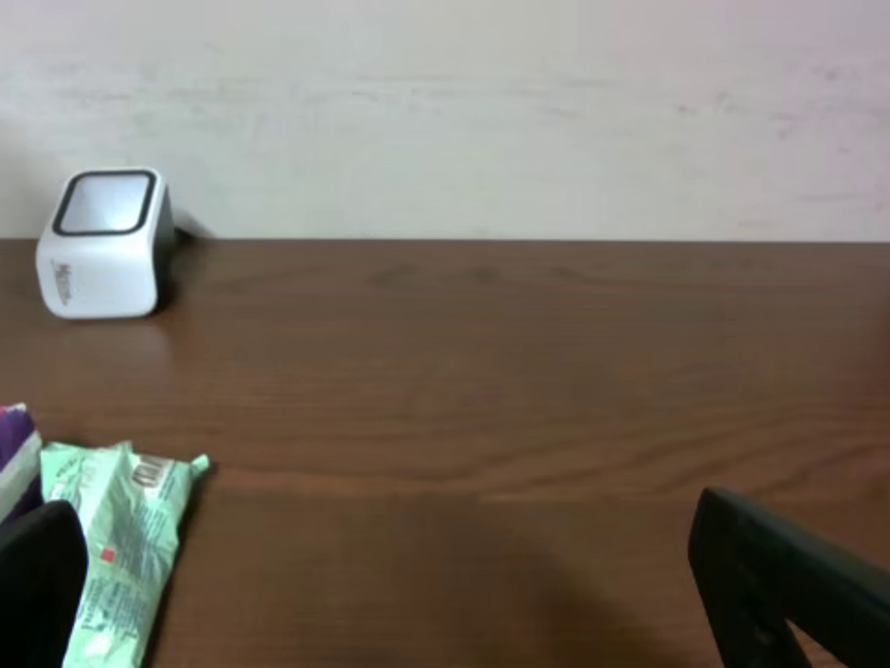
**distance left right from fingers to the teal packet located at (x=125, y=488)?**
About 4.7 in left.

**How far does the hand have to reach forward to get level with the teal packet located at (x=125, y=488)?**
Around 6.0 in forward.

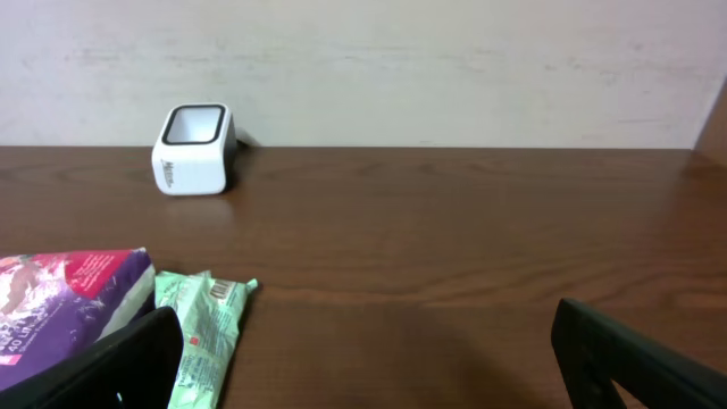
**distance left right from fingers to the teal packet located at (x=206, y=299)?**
About 4.7 in left.

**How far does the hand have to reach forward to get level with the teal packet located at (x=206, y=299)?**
Around 6.0 in forward.

